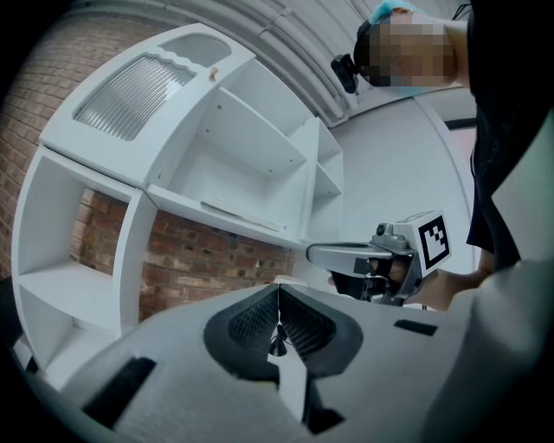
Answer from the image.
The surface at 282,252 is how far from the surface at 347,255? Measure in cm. ~64.8 cm
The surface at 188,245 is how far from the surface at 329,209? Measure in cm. ~66.7 cm
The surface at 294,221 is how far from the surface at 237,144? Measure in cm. ~36.1 cm
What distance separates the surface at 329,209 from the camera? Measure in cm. ~65.4 cm
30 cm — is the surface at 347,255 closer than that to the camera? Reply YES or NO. YES
